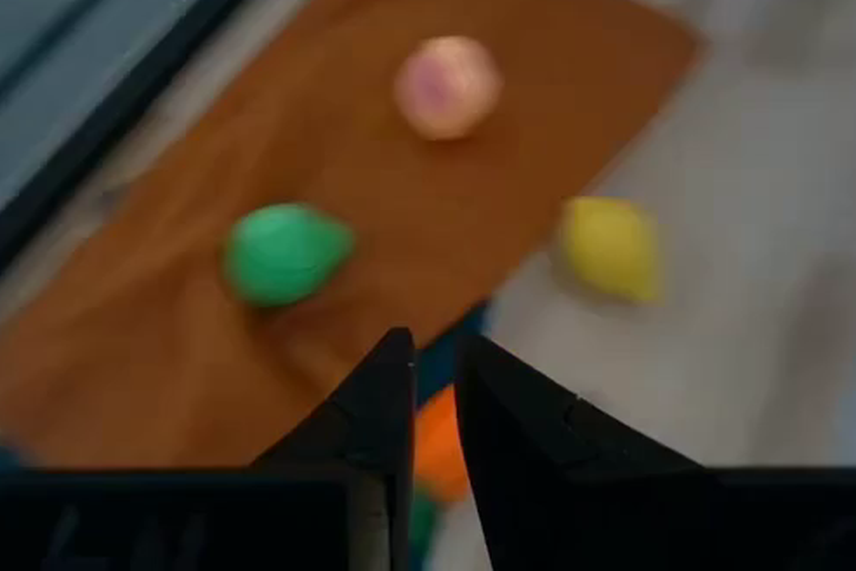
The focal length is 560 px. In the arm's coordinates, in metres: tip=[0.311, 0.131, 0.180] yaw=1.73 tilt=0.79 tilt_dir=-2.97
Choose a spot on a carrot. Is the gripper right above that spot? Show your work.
Carrot: pixel (436, 441)
Where the gripper would land: (409, 463)
Error right in the image ~ 0.011 m
Error up in the image ~ 0.005 m
Image right, in the arm's axes = (cos(yaw), sin(yaw)) = (cos(1.73), sin(1.73)) = (-0.159, 0.987)
Image up, in the arm's axes = (-sin(yaw), cos(yaw)) = (-0.987, -0.159)
Move = error right * image right + error up * image up = 0.011 * (-0.159, 0.987) + 0.005 * (-0.987, -0.159) = (-0.007, 0.010) m
New position = tip + move = (0.311, 0.131) + (-0.007, 0.010) = (0.304, 0.141) m
Distance to move = sqrt((-0.007)**2 + 0.010**2) = 0.012 m
Lined up (within 0.02 m)? 0.012 < 0.02, so yes
